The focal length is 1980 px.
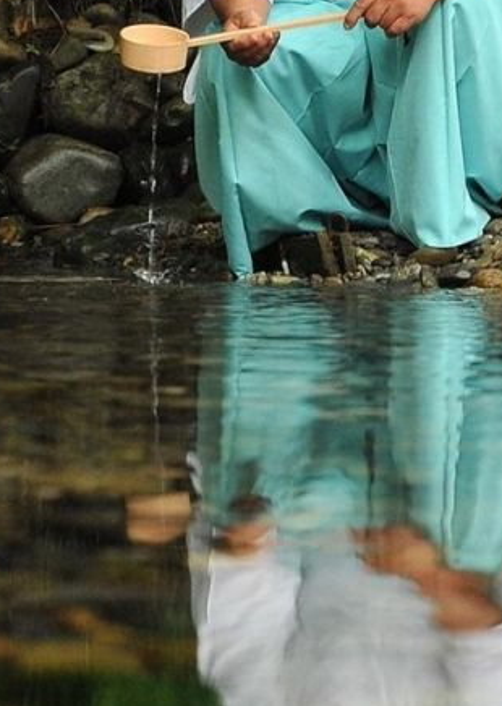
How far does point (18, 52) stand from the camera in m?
7.03

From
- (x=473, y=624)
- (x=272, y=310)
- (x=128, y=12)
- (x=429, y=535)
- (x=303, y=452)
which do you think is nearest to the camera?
(x=473, y=624)

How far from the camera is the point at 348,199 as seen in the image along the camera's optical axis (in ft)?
18.3

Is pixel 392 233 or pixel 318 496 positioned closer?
pixel 318 496

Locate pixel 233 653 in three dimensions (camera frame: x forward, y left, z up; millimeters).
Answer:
(1266, 11, -189)

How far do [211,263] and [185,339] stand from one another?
2.38 metres

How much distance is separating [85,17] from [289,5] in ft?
6.65

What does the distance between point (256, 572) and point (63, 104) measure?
5.55 m

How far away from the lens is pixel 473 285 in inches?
196

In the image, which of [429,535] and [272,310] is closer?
[429,535]

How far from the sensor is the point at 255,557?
1568 mm

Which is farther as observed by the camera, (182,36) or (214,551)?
(182,36)

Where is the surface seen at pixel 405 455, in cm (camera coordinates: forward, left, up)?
(211, -16, -11)

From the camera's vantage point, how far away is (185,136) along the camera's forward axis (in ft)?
23.0

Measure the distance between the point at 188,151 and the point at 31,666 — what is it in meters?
5.80

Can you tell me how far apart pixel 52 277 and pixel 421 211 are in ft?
3.23

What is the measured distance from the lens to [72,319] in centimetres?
373

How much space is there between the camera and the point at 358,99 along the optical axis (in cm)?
547

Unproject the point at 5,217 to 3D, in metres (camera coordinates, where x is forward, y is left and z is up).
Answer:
(6.82, 0.85, 0.47)

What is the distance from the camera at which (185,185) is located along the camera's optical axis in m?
6.93

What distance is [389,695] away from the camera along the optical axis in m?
1.17

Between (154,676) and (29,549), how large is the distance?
37cm

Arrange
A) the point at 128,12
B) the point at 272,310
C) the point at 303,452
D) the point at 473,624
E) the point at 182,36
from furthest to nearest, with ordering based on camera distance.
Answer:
the point at 128,12, the point at 182,36, the point at 272,310, the point at 303,452, the point at 473,624
